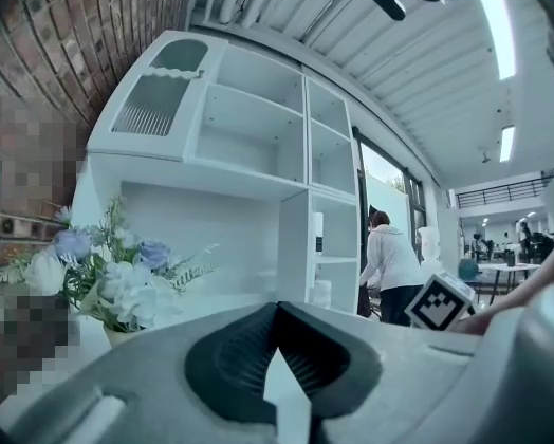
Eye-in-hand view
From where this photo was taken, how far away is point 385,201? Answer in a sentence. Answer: The range from the camera to point 385,201 is 204.0 cm.
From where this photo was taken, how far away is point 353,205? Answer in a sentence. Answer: The range from the camera to point 353,205 is 65.5 cm.
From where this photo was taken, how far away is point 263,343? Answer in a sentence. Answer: The range from the camera to point 263,343 is 8.5 cm.
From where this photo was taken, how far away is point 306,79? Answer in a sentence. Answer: The range from the camera to point 306,79 is 63.3 cm.
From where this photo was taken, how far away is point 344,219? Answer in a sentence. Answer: The range from the camera to point 344,219 is 71.4 cm.
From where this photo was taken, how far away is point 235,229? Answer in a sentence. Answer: The range from the camera to point 235,229 is 72.1 cm.
